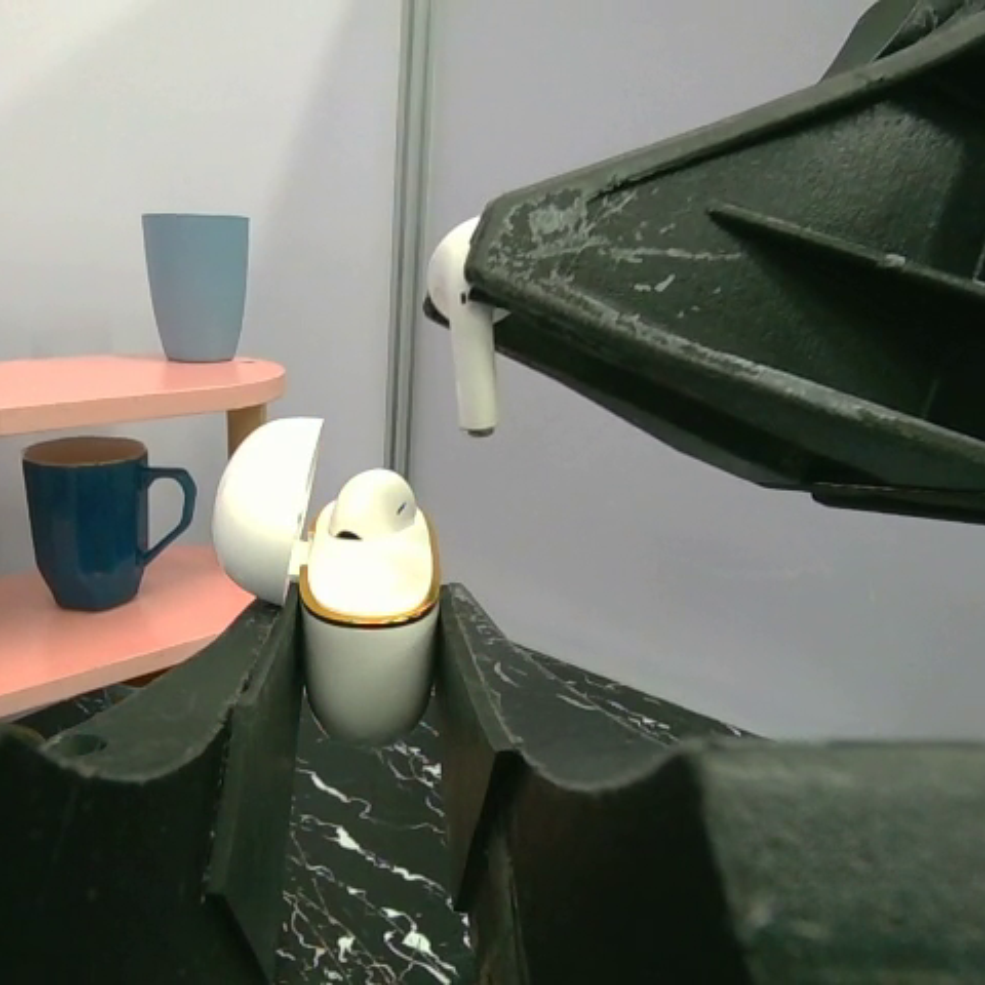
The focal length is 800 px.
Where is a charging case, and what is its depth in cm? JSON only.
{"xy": [370, 589], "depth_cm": 12.1}
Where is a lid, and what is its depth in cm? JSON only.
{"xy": [261, 503], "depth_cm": 12.1}
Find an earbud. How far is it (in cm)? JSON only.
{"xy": [470, 319], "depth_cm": 11.3}
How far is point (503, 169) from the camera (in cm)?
92.0
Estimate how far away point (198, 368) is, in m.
0.577
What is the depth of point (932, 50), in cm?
10.8
